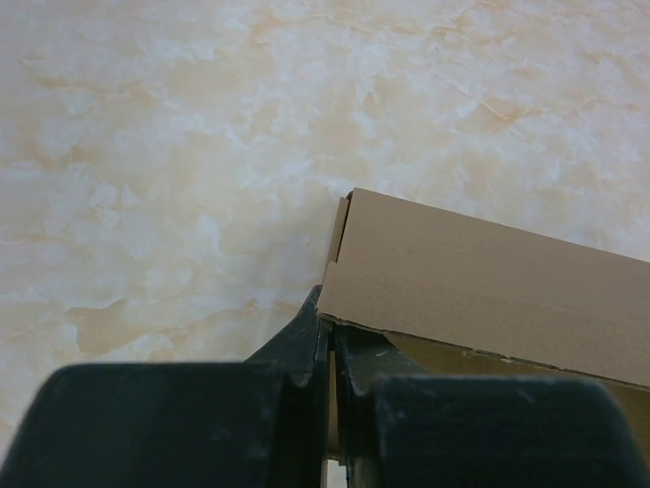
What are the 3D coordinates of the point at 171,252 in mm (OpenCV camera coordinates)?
(-94, 5, 233)

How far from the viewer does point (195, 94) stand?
10.82 inches

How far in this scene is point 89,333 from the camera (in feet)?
0.691

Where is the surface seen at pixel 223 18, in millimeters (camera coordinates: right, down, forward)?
(-82, -174, 304)

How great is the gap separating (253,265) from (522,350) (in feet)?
0.558

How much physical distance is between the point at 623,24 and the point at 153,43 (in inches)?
17.04

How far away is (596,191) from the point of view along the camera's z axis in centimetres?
30.5

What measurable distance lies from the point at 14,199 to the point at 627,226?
416 mm

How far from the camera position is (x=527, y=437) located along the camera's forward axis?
3.0cm

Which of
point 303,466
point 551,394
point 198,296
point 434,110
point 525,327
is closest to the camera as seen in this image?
point 551,394

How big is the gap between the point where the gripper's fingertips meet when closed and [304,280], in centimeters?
9.3

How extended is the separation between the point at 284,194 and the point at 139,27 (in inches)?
6.67

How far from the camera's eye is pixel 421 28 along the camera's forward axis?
1.103ft

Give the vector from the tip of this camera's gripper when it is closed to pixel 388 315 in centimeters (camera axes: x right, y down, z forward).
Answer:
(1.4, -0.1, -5.0)

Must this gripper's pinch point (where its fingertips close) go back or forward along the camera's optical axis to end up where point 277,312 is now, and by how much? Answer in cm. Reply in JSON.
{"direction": "forward", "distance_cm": 8.3}

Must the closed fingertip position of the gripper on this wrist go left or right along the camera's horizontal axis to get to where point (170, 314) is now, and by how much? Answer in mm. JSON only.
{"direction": "left", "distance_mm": 90}

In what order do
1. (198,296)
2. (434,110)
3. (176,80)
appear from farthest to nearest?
1. (434,110)
2. (176,80)
3. (198,296)

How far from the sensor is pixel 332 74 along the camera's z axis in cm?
30.1

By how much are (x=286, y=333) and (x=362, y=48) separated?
0.285 meters

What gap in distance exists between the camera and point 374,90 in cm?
30.3

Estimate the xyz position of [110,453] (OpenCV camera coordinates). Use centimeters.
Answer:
(-1.7, 1.6, 3.0)

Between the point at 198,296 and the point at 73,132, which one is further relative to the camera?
the point at 73,132

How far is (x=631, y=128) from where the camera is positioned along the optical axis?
0.337 meters

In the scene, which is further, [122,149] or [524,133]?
[524,133]

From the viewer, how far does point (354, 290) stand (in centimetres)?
10.5

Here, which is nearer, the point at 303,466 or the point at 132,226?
the point at 303,466

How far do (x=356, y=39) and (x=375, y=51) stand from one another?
0.060ft
